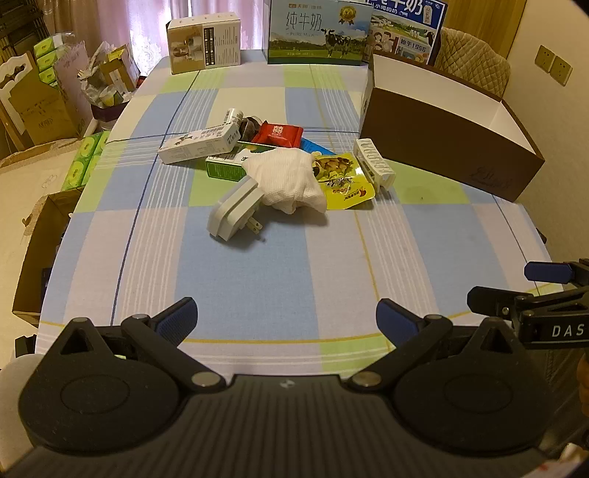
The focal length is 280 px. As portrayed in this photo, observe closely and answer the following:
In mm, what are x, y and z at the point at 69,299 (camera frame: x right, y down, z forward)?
(-265, 80, 249)

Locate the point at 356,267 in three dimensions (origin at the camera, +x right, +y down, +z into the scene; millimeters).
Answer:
(79, 38, 308)

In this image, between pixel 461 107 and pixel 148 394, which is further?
pixel 461 107

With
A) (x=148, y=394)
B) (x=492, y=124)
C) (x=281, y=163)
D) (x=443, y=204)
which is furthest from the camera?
(x=492, y=124)

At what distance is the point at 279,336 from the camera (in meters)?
0.257

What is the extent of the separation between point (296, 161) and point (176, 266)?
0.184 metres

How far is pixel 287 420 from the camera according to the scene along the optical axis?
4.7 cm

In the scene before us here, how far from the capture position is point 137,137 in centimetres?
43.1

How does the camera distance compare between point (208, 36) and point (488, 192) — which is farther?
point (208, 36)

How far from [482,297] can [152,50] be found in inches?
72.53

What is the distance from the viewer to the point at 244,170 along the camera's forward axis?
354 mm

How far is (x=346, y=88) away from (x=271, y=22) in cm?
25.3

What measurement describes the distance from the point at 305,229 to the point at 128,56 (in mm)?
1167

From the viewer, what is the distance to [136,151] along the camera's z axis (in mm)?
407

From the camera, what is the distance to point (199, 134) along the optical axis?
356mm

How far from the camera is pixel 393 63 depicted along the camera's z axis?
48.7cm

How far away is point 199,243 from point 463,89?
2.076ft

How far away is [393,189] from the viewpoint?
0.389m

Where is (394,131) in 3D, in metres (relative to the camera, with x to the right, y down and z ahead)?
(0.167, -0.160, 0.385)

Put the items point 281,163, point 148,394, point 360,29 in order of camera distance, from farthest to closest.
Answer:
point 360,29
point 281,163
point 148,394

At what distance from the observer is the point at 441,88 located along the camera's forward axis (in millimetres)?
493

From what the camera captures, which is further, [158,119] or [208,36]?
[208,36]

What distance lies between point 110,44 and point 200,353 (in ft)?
6.026
